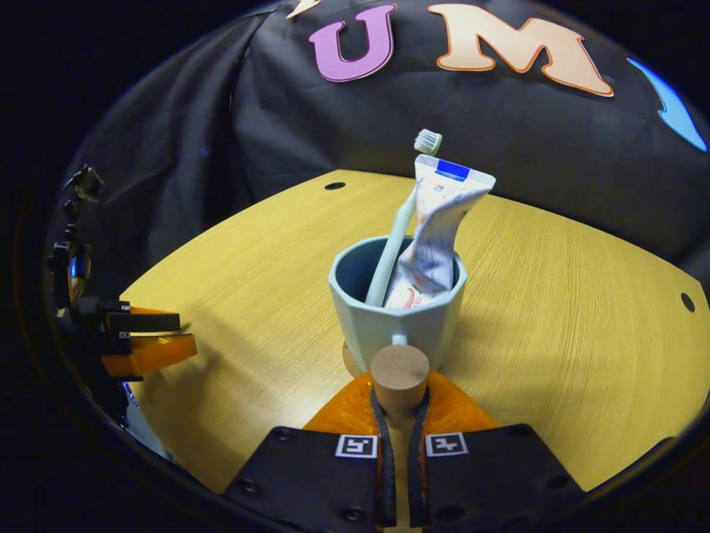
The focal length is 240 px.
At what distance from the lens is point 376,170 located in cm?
62.8

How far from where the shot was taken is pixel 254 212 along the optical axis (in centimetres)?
60.4

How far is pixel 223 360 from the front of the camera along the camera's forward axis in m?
0.258

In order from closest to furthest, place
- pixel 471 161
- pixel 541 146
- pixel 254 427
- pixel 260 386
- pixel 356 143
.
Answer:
pixel 254 427
pixel 260 386
pixel 541 146
pixel 471 161
pixel 356 143

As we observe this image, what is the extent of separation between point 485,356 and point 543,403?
0.284 feet

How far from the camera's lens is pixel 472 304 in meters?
0.247

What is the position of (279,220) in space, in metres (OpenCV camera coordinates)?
(-0.178, -0.119, 0.526)

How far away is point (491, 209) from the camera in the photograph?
406mm

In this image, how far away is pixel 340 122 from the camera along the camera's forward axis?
1.790 feet

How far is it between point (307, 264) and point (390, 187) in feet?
1.104

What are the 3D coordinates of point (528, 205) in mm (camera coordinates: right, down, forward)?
(371, -160, 400)

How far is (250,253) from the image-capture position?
439 mm

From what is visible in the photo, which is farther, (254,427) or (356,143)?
(356,143)

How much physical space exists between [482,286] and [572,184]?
337 millimetres

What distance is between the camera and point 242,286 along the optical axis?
0.366m

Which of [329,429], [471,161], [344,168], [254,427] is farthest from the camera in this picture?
[344,168]

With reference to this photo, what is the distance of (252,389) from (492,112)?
0.631 metres

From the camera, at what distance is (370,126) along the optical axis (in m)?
0.504

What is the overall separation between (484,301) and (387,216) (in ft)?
0.891

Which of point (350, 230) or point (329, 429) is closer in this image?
point (329, 429)

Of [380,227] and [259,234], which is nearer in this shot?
[380,227]

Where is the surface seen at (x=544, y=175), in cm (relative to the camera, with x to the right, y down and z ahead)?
(36.1, -21.6, 32.2)

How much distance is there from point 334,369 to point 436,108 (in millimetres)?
553
